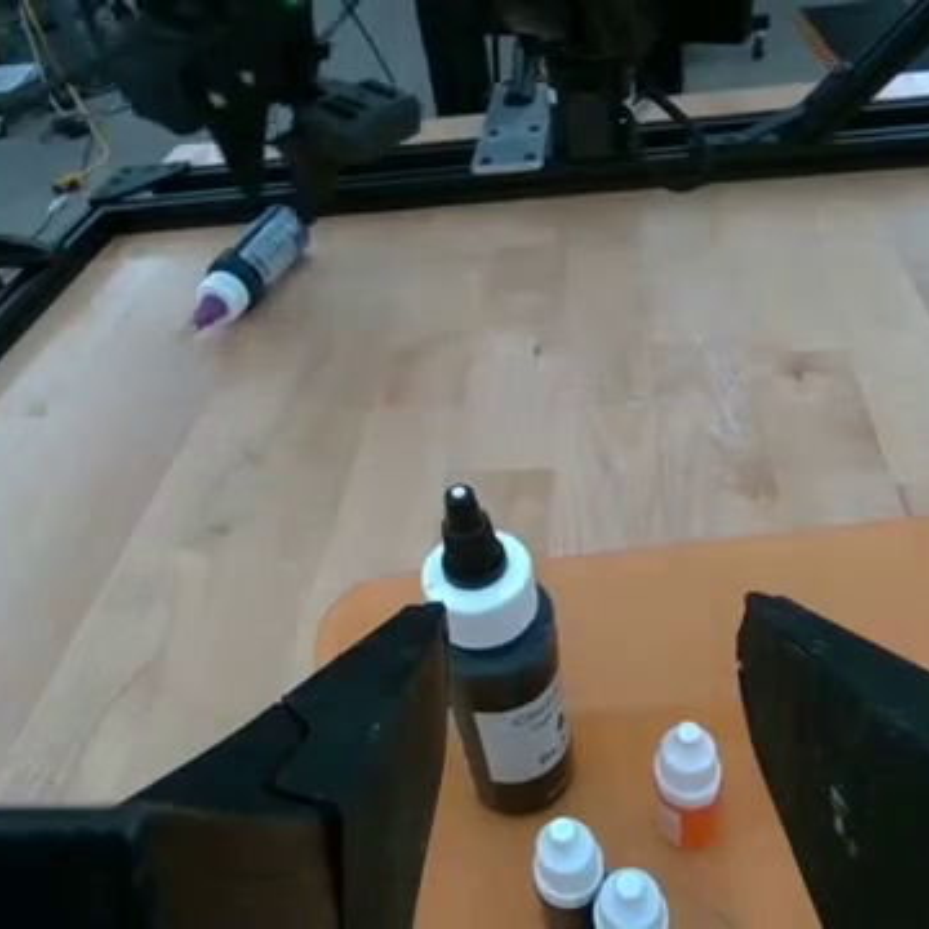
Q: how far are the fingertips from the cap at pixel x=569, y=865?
The fingertips are 4.8 in from the cap at pixel x=569, y=865.
